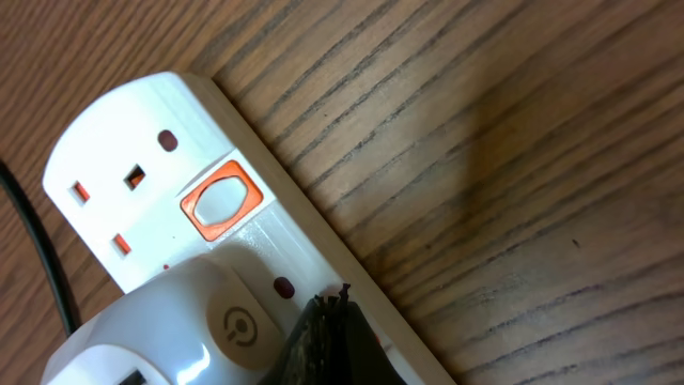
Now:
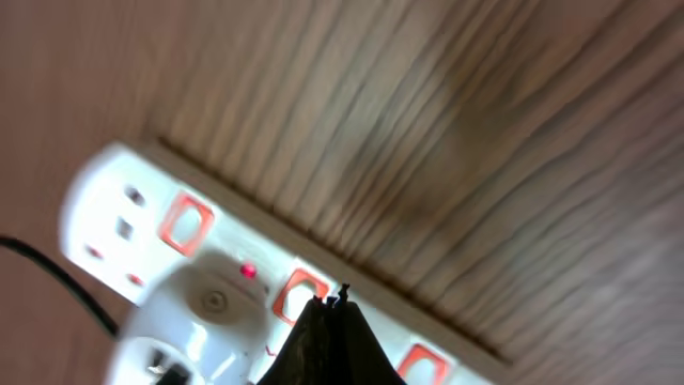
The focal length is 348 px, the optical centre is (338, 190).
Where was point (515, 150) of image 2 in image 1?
[680, 249]
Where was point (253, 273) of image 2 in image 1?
[291, 294]
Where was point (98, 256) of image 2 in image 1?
[84, 196]
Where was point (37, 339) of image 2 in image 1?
out of view
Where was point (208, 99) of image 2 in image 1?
[300, 51]
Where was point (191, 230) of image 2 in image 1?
[226, 209]
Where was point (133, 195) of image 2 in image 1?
[162, 136]
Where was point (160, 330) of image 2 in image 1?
[153, 346]
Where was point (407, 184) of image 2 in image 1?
[517, 242]
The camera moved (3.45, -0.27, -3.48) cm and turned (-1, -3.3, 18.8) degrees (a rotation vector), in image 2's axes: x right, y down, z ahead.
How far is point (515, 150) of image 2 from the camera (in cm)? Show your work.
In image 1: (680, 249)
Lens distortion: small
With the camera's turn undone = (680, 249) rotated by (1, 3.3, -18.8) degrees = (721, 123)
Parallax in x = 721 - 515 = 206 px
Pixels from centre = 721 - 338 = 383 px
Depth = (focal length * move right - pixels from centre * move ahead) / parallax = (348 * 3.45 - 383 * (-3.48)) / 206 = (1200.6 - (-1332.84)) / 206 = 2533.44 / 206 = 12.3 cm
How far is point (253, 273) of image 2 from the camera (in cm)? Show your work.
In image 1: (291, 294)
Lens distortion: small
With the camera's turn undone = (291, 294) rotated by (1, 3.3, -18.8) degrees = (346, 293)
Parallax in x = 346 - 253 = 93 px
Pixels from centre = 346 - 338 = 8 px
Depth = (focal length * move right - pixels from centre * move ahead) / parallax = (348 * 3.45 - 8 * (-3.48)) / 93 = (1200.6 - (-27.84)) / 93 = 1228.44 / 93 = 13.2 cm
